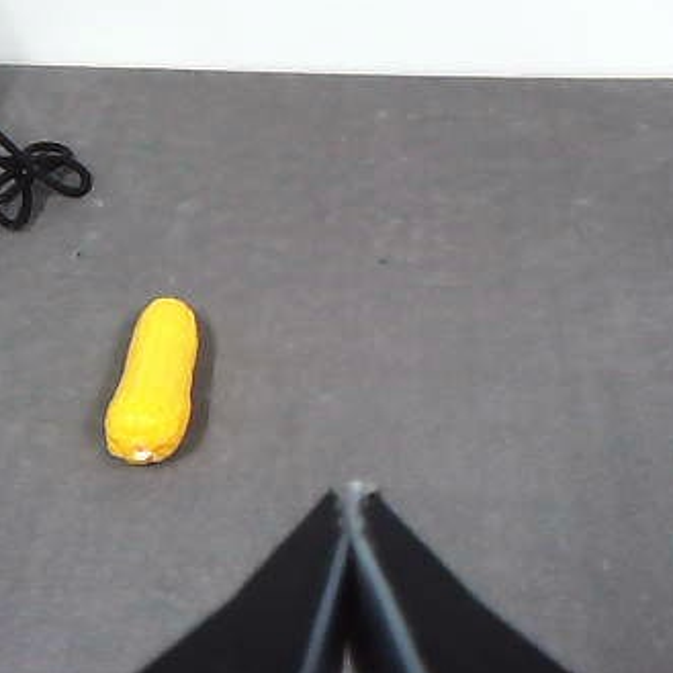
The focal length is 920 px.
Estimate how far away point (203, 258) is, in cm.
67.3
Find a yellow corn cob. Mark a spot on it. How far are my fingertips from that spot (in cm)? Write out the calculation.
Where the fingertips would meet: at (357, 512), depth: about 13.4 cm
Yellow corn cob: at (148, 414), depth: about 51.7 cm
Ahead = object depth - fingertip depth = 51.7 - 13.4 = 38.3 cm
Right of the fingertips: about -11.7 cm
Down from the fingertips: about 1.9 cm
Total distance = sqrt(ahead^2 + right^2 + down^2) = sqrt(38.3^2 + (-11.7)^2 + 1.9^2) = 40.1 cm
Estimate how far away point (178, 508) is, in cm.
51.5
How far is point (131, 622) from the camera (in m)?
0.465
